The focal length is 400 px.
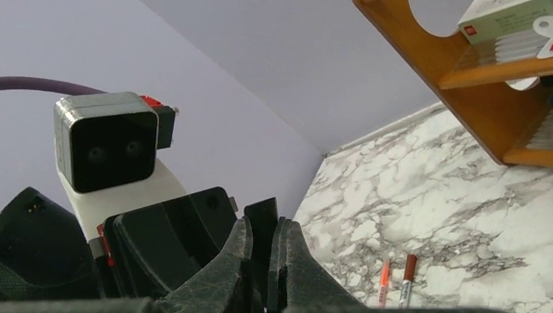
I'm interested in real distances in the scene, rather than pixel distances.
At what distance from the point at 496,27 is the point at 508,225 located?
0.220 m

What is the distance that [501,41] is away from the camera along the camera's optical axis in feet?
1.379

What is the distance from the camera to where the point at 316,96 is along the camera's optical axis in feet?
3.015

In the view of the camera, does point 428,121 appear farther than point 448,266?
Yes

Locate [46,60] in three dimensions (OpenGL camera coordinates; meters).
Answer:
(-0.436, 0.180, -0.783)

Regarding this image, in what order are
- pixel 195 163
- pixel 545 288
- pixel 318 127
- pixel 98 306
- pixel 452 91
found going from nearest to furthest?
pixel 98 306, pixel 545 288, pixel 452 91, pixel 195 163, pixel 318 127

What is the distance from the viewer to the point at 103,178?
0.198 metres

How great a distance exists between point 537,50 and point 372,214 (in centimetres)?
38.3

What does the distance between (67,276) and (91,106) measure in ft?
0.359

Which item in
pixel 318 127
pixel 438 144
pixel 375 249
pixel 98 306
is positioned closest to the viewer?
pixel 98 306

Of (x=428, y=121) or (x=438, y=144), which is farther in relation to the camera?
(x=428, y=121)

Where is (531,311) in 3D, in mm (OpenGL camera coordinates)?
(243, -148, -366)

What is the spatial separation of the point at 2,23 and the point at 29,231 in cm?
70.3

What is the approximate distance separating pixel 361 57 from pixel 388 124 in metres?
0.171

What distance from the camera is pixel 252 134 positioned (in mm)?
978

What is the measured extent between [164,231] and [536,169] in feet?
1.535

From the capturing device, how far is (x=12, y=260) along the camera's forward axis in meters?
0.223

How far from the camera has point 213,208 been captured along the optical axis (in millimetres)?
202

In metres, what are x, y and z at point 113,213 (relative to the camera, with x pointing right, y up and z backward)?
(-0.078, -0.028, -0.195)

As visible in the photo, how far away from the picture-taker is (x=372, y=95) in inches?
33.12

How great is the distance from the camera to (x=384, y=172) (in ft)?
2.446

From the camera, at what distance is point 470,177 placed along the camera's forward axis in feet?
1.815

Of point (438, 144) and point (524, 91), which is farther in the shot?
point (438, 144)
